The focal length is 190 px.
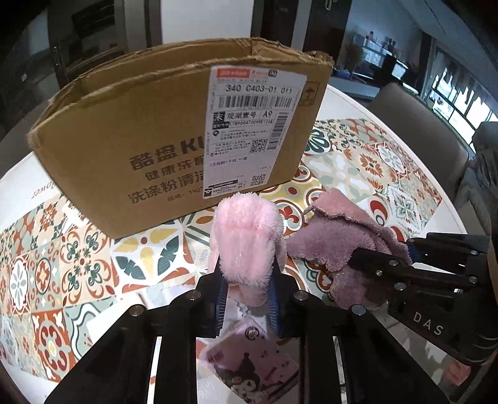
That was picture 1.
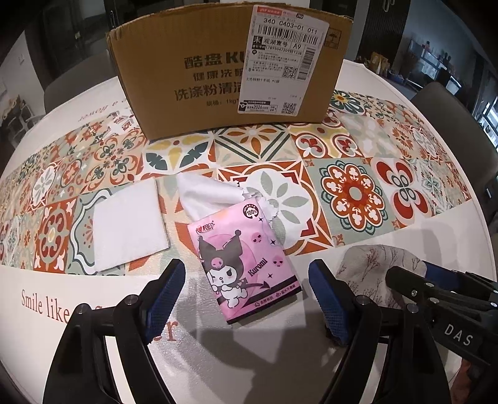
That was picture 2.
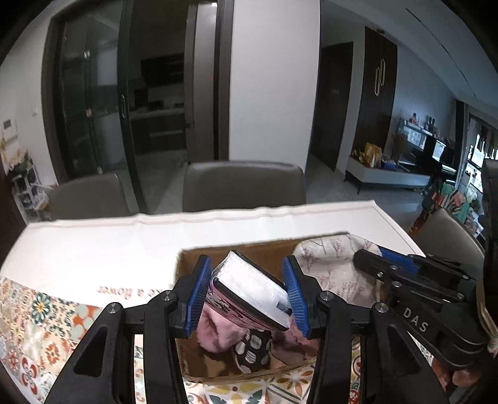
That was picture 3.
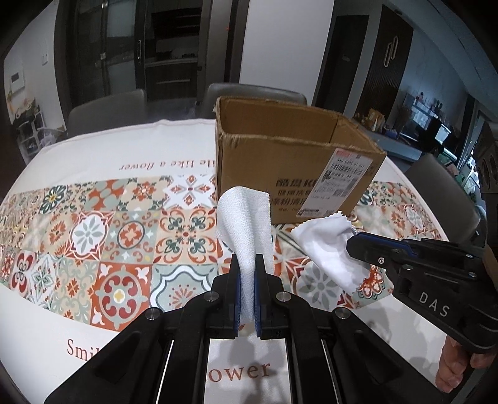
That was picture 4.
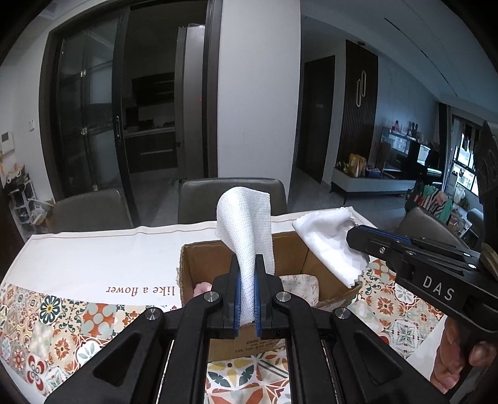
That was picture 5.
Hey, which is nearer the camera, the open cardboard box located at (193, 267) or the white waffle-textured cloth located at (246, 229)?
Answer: The white waffle-textured cloth
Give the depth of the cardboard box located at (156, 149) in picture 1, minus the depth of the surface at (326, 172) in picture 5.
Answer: -2.541 meters
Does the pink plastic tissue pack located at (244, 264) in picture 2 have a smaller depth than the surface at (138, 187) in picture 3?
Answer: Yes
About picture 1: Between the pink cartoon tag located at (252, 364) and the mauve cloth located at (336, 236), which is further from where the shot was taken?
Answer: The mauve cloth
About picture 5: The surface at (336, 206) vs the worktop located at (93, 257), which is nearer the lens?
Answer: The worktop located at (93, 257)
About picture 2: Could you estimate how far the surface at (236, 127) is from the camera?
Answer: Roughly 0.214 meters
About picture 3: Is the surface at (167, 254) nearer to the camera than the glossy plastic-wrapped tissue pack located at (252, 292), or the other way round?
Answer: The glossy plastic-wrapped tissue pack located at (252, 292)
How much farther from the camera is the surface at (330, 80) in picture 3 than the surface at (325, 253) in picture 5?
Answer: 2.180 meters
